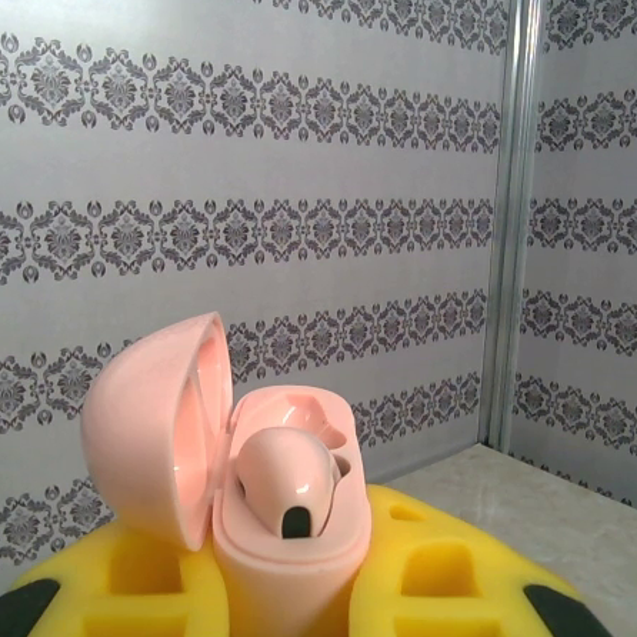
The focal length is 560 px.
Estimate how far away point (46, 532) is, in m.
0.540
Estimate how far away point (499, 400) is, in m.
0.892
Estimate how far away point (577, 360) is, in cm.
79.6
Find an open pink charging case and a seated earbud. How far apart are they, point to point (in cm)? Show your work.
Open pink charging case: pixel (267, 570), depth ~ 6.3 cm
Seated earbud: pixel (287, 487), depth ~ 6.5 cm
Offset in the image plane ~ 0.9 cm
Depth offset = 6.5 - 6.3 = 0.2 cm
Straight-line distance = sqrt(offset in the image plane**2 + depth offset**2) = sqrt(0.9**2 + 0.2**2) = 0.9 cm
